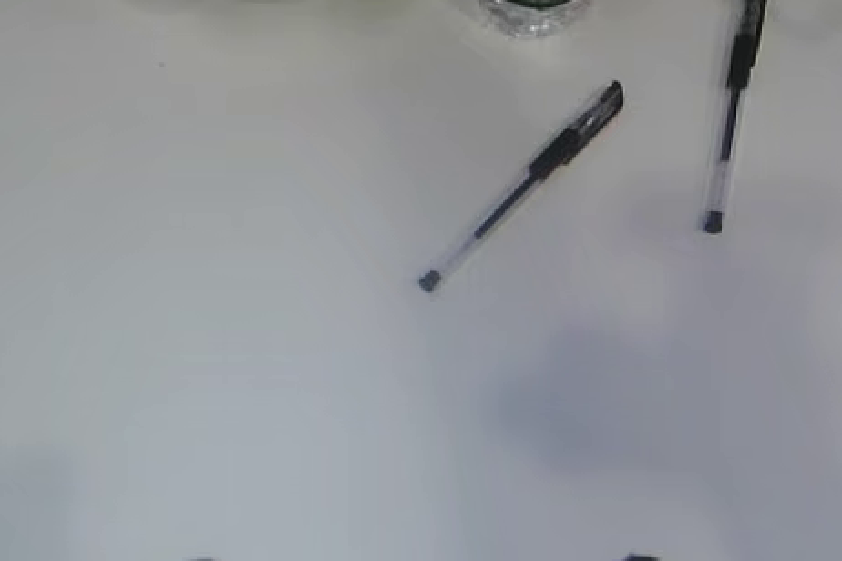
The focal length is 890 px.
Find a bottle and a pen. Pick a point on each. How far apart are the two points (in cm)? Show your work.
Bottle: at (516, 15), depth ≈ 45.7 cm
Pen: at (589, 124), depth ≈ 45.4 cm
Difference across the image ≈ 6.7 cm
Depth difference = 45.7 − 45.4 = 0.3 cm
Straight-line distance = √(difference across the image² + depth difference²) = √(6.7² + 0.3²) = 6.7 cm
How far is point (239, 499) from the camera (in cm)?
40.2
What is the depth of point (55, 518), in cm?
39.6
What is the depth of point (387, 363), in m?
0.422
